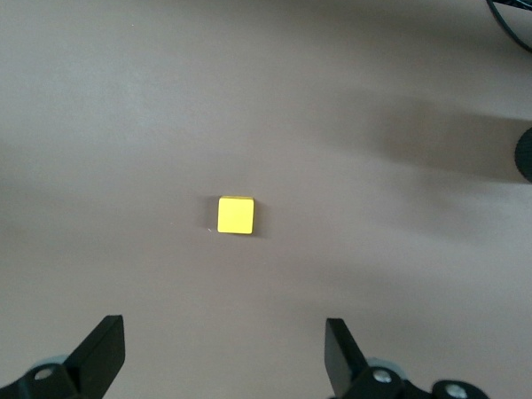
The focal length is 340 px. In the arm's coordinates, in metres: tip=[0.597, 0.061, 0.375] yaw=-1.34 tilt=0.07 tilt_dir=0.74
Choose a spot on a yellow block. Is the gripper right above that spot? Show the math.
Yellow block: at (235, 209)
Going straight down, the gripper lands at: (248, 232)
Offset right in the picture ≈ -0.017 m
Offset up in the picture ≈ 0.033 m
Picture right, in the arm's axes = (cos(yaw), sin(yaw)) = (cos(-1.34), sin(-1.34)) = (0.229, -0.973)
Picture up, in the arm's axes = (-sin(yaw), cos(yaw)) = (0.973, 0.229)
Move = offset right × picture right + offset up × picture up = -0.017 × (0.229, -0.973) + 0.033 × (0.973, 0.229) = (0.028, 0.024) m
New position = tip + move = (0.597, 0.061) + (0.028, 0.024) = (0.625, 0.085) m
Distance to move = √(0.028² + 0.024²) = 0.037 m
Lined up (within 0.02 m)? 0.037 ≥ 0.02, so no
